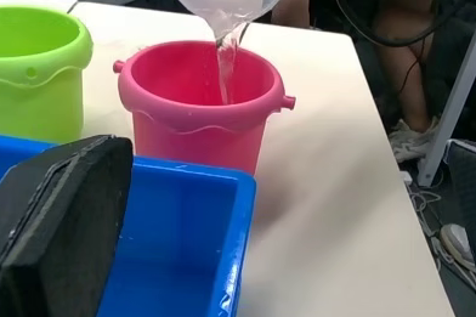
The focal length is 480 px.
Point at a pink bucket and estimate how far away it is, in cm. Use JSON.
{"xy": [168, 81], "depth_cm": 37.8}
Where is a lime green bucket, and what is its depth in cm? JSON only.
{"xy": [9, 63], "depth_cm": 32.6}
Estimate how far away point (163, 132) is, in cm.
31.9
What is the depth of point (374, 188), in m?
0.42
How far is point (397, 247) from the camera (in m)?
0.36
